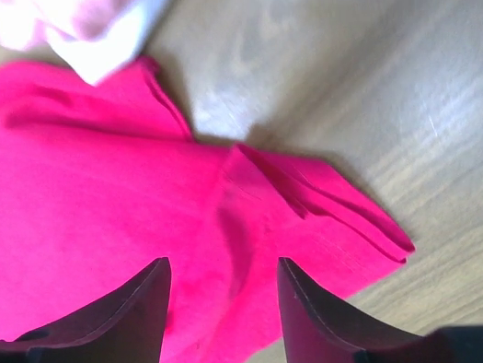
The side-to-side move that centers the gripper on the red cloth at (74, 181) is 102 mm to the left.
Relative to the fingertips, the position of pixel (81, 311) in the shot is lower.
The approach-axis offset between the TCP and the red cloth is 93 mm.
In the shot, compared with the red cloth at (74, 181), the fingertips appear lower.
